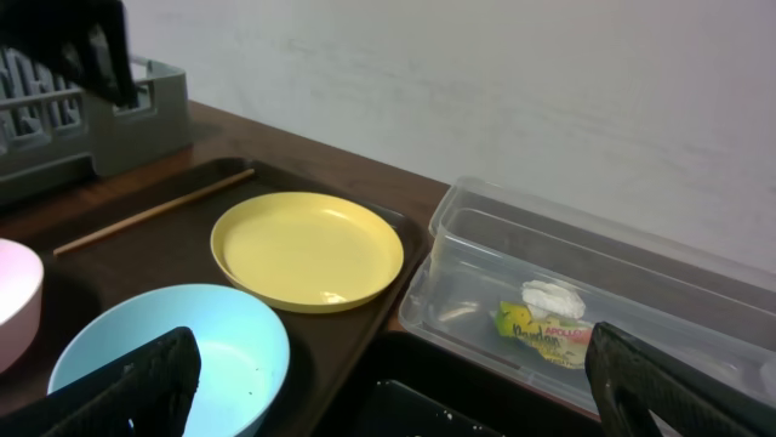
<question>gap between jaw tips and the bowl located at 20,261? Round it. Tell me briefly.</question>
<answer>Right now, the bowl located at 20,261 is 30cm from the gripper tips.</answer>
